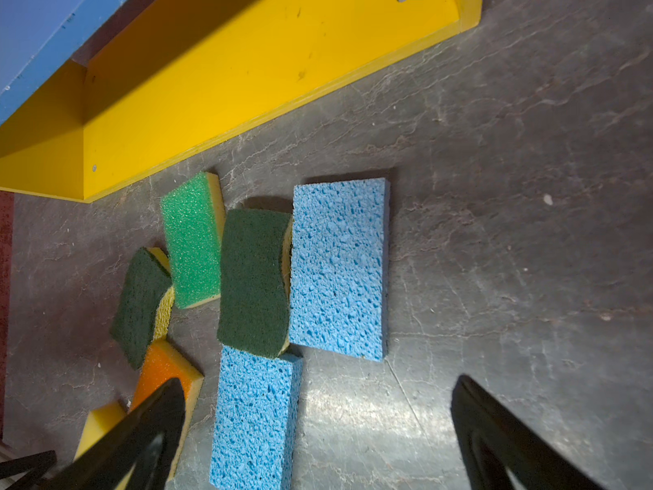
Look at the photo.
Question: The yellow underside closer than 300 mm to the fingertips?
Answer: Yes

